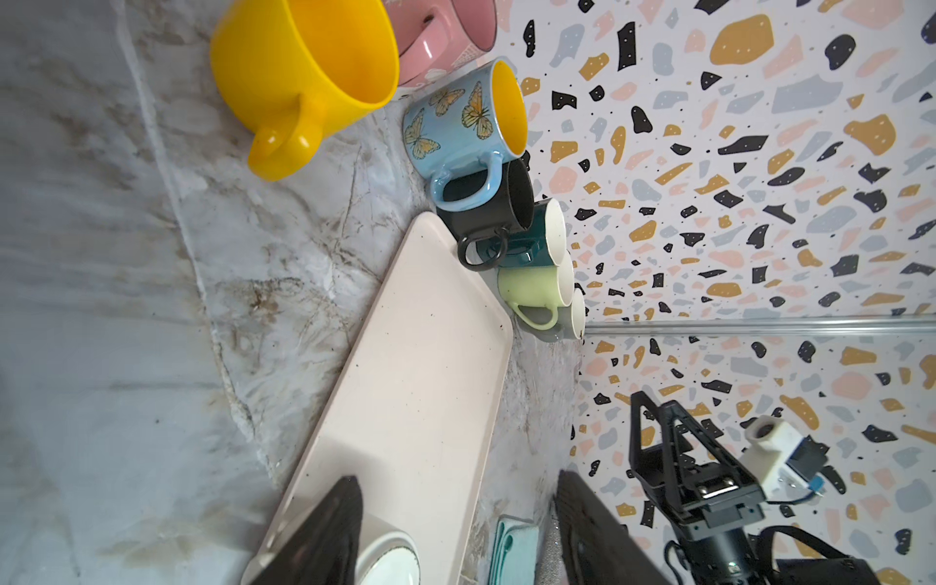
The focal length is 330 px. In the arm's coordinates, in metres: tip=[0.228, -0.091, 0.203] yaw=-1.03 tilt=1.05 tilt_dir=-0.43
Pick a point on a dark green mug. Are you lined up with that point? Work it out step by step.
Dark green mug: at (534, 246)
Going straight down, the gripper lands at: (195, 405)
Error right in the image ≈ 0.313 m
Error up in the image ≈ 0.138 m
Image right, in the arm's axes = (cos(yaw), sin(yaw)) = (cos(-1.03), sin(-1.03)) = (0.515, -0.857)
Image up, in the arm's axes = (-sin(yaw), cos(yaw)) = (0.857, 0.515)
Move = error right × image right + error up × image up = 0.313 × (0.515, -0.857) + 0.138 × (0.857, 0.515) = (0.279, -0.197) m
New position = tip + move = (0.228, -0.091) + (0.279, -0.197) = (0.507, -0.288) m
Distance to move = √(0.279² + (-0.197)²) = 0.342 m
Lined up (within 0.02 m)? 0.342 ≥ 0.02, so no
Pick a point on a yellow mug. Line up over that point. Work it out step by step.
Yellow mug: at (303, 57)
Going straight down, the gripper lands at: (195, 405)
Error right in the image ≈ 0.012 m
Error up in the image ≈ 0.178 m
Image right, in the arm's axes = (cos(yaw), sin(yaw)) = (cos(-1.03), sin(-1.03)) = (0.515, -0.857)
Image up, in the arm's axes = (-sin(yaw), cos(yaw)) = (0.857, 0.515)
Move = error right × image right + error up × image up = 0.012 × (0.515, -0.857) + 0.178 × (0.857, 0.515) = (0.159, 0.081) m
New position = tip + move = (0.228, -0.091) + (0.159, 0.081) = (0.387, -0.010) m
Distance to move = √(0.159² + 0.081²) = 0.178 m
Lined up before the move (within 0.02 m)? 0.178 ≥ 0.02, so no
